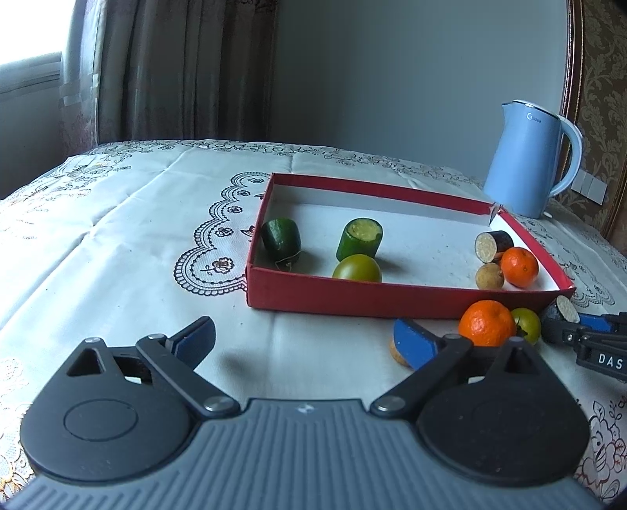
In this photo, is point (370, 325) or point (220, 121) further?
point (220, 121)

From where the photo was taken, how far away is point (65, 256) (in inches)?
8.06

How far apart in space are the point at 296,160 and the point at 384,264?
321 millimetres

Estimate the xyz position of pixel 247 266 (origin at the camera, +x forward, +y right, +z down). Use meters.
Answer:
(0.174, -0.035, 0.011)

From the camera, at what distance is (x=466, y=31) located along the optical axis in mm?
793

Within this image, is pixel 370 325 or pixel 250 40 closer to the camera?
pixel 370 325

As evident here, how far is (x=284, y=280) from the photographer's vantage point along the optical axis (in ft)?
0.58

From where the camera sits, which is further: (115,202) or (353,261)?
(115,202)

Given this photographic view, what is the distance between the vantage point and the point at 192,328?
123 mm

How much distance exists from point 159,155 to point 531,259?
58.7cm

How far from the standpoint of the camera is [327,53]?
1.05 metres

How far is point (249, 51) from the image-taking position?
100.3 centimetres

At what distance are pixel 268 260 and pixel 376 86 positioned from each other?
3.678 feet

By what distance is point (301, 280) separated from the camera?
17.6cm

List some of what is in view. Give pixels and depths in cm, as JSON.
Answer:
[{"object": "cream embroidered tablecloth", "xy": [129, 219], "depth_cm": 27.2}, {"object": "green tomato", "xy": [527, 325], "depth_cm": 16.4}]

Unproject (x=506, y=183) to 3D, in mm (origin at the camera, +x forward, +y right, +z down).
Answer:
(482, 409, -133)

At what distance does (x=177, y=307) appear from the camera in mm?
184

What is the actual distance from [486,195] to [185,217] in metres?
0.57
